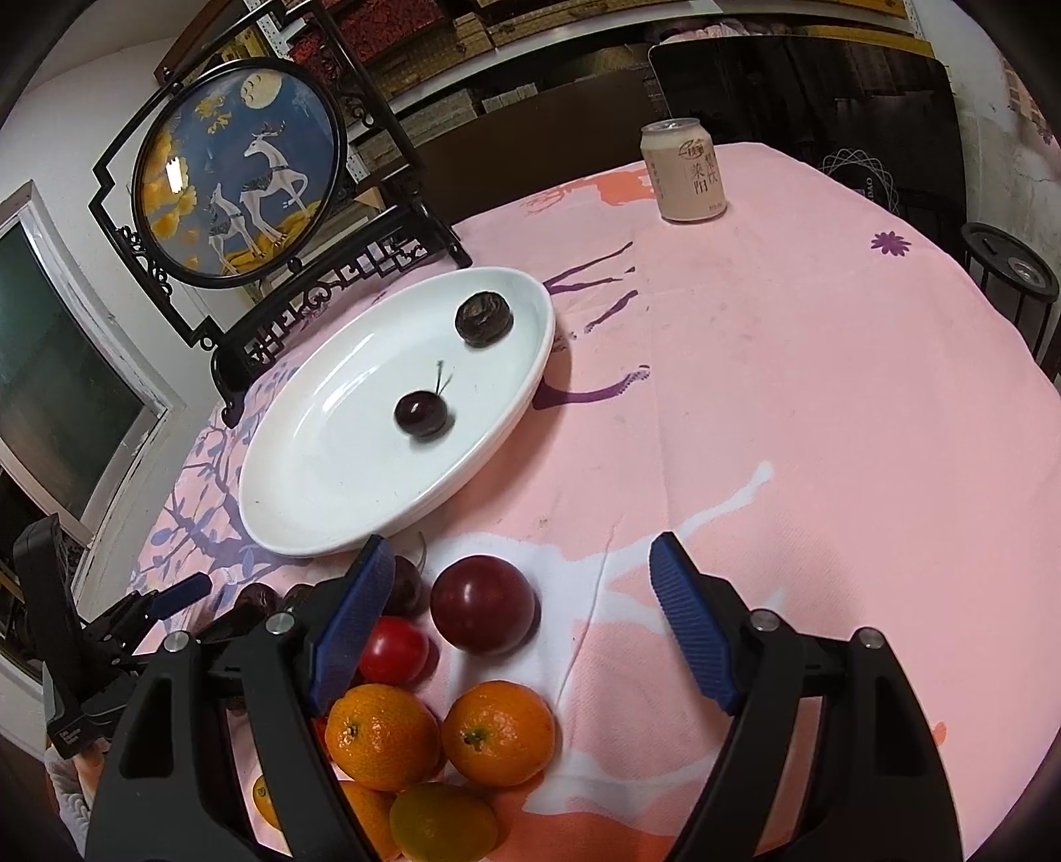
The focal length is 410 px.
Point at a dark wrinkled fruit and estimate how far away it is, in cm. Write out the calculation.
Position in the image: (485, 321)
Endpoints: (460, 336), (507, 302)
Size in the image = √((507 - 460)² + (336 - 302)²) = 58 px
Actual size ≈ 4.0 cm
Distance from the camera = focal length · actual size / size in the image = 410 · 4.0 / 58 = 28.3 cm
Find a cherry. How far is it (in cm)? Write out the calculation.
Position in the image: (420, 414)
Endpoints: (417, 390), (448, 422)
Size in the image = √((448 - 417)² + (422 - 390)²) = 45 px
Actual size ≈ 2.5 cm
Distance from the camera = focal length · actual size / size in the image = 410 · 2.5 / 45 = 22.8 cm
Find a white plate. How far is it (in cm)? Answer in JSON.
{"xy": [317, 504], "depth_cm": 23.9}
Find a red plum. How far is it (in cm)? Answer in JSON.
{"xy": [482, 605], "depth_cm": 12.9}
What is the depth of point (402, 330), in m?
0.340
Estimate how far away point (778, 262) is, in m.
0.221
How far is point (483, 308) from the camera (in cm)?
27.3
